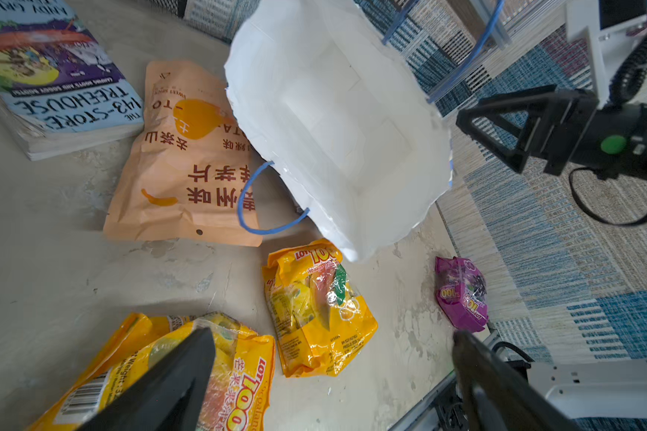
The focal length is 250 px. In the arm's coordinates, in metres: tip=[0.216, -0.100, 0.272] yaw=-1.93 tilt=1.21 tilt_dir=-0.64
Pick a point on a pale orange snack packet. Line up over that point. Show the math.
Pale orange snack packet: pixel (187, 169)
Going straight down, the gripper lands at: (180, 384)
Gap right in the image ≈ -0.069 m, after correcting for the viewing angle (in raw pixels, the point is right of the landing spot)
Gap up in the image ≈ 0.216 m
Image right, in the arm's axes = (cos(yaw), sin(yaw)) = (cos(-1.93), sin(-1.93)) = (-0.352, -0.936)
Image up, in the arm's axes = (-sin(yaw), cos(yaw)) = (0.936, -0.352)
Move = gap right × image right + gap up × image up = -0.069 × (-0.352, -0.936) + 0.216 × (0.936, -0.352) = (0.226, -0.011) m
Target = tip + move = (0.216, -0.100) + (0.226, -0.011) = (0.442, -0.111) m
Distance to move = √(0.226² + (-0.011)²) = 0.226 m
Lined up before moving (within 0.02 m)? 0.226 ≥ 0.02, so no
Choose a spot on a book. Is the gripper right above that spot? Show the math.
Book: pixel (66, 102)
Going straight down, the gripper lands at: (180, 384)
Gap right in the image ≈ -0.203 m
Gap up in the image ≈ 0.238 m
Image right, in the arm's axes = (cos(yaw), sin(yaw)) = (cos(-1.93), sin(-1.93)) = (-0.352, -0.936)
Image up, in the arm's axes = (-sin(yaw), cos(yaw)) = (0.936, -0.352)
Move = gap right × image right + gap up × image up = -0.203 × (-0.352, -0.936) + 0.238 × (0.936, -0.352) = (0.294, 0.106) m
Target = tip + move = (0.216, -0.100) + (0.294, 0.106) = (0.510, 0.006) m
Distance to move = √(0.294² + 0.106²) = 0.313 m
Lined up (within 0.02 m)? 0.313 ≥ 0.02, so no
